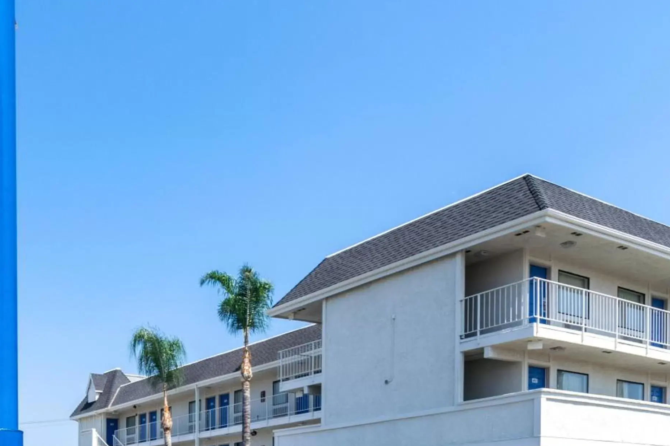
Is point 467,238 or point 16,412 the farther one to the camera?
point 467,238

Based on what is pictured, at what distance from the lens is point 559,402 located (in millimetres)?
25518

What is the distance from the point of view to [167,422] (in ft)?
168

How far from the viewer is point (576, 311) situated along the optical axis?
1156 inches

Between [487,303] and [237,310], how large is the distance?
18482mm

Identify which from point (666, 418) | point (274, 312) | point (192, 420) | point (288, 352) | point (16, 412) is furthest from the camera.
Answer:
point (192, 420)

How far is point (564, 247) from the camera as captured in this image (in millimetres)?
29230

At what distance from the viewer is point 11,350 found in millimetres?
15584

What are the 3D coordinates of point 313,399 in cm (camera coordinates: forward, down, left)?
(4390, 758, 93)

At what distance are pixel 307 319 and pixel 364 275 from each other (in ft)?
20.5

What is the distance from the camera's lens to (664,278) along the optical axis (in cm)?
3240

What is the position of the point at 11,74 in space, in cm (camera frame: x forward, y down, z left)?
(1641, -234, 510)

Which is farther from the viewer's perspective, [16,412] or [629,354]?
[629,354]

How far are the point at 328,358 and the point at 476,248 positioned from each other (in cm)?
806

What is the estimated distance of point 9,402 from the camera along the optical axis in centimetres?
1543

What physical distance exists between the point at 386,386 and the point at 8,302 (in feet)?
58.1

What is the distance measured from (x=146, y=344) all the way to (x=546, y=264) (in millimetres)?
28080

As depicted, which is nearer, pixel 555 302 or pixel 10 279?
pixel 10 279

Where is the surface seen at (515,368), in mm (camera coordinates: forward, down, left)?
(29069, 4129, -5126)

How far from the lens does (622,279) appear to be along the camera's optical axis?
3221 centimetres

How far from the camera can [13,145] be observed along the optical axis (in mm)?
16442

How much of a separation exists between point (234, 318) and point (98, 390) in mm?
23307

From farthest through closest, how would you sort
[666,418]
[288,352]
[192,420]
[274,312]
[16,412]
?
[192,420]
[288,352]
[274,312]
[666,418]
[16,412]
